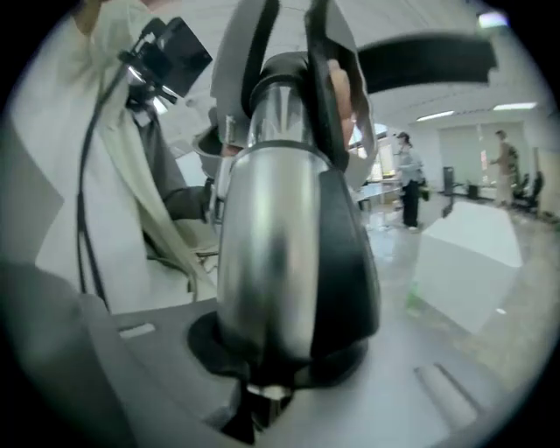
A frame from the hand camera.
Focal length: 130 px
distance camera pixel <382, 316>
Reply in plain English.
Maybe 715 mm.
